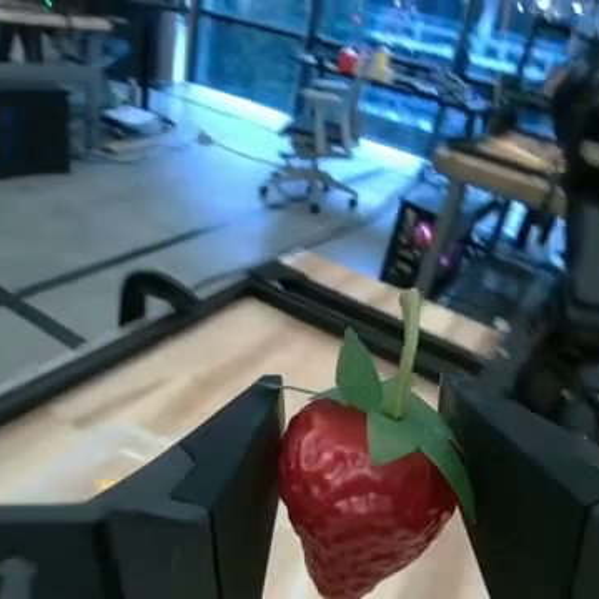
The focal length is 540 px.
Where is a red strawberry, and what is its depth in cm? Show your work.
Location: (368, 509)
Edges: (297, 414), (404, 567)
Span in pixels = √((404 - 297)² + (567 - 414)²) = 187 px
True span ≈ 3.1 cm
Distance from the camera = focal length · true span / span in pixels = 540 · 3.1 / 187 = 9.0 cm
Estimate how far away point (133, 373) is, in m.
0.521
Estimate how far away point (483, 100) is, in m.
3.634
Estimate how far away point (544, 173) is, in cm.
179.3
